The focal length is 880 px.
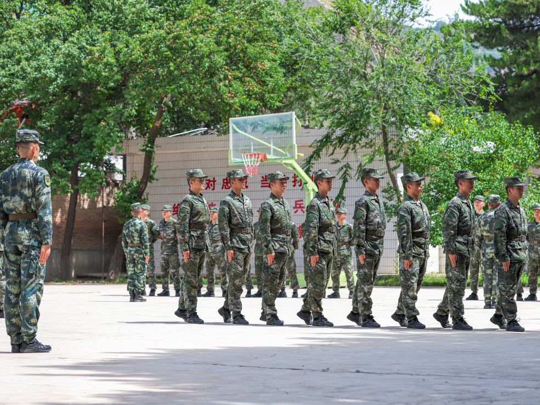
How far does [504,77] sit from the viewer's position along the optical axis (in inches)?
1382

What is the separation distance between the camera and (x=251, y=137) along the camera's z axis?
27.9 metres

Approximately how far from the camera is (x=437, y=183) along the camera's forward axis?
87.9 ft

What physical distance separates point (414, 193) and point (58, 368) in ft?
20.0

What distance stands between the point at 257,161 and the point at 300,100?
998 cm

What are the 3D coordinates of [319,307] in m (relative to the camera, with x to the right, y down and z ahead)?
(0.69, 1.48, 12.38)

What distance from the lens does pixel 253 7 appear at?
32.0 m

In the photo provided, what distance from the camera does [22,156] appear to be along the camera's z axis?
9.32m

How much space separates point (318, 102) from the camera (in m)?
30.9

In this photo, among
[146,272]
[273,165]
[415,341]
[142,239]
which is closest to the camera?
[415,341]

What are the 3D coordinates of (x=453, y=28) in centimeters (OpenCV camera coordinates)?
(632, -599, 3011)

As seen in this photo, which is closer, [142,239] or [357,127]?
[142,239]

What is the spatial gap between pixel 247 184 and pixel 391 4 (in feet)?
30.2

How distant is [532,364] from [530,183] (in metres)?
21.3

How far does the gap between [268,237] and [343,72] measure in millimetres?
17252

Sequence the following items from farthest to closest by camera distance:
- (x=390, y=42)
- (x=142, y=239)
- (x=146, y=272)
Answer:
(x=390, y=42) → (x=146, y=272) → (x=142, y=239)

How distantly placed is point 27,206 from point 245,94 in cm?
2281

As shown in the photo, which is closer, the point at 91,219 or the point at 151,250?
the point at 151,250

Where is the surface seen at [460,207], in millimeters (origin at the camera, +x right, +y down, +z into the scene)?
(2568, 70, 11820)

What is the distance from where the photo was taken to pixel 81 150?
99.9 ft

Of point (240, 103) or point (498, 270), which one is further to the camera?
point (240, 103)

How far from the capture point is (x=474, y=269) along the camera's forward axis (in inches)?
754

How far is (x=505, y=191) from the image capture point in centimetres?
2562
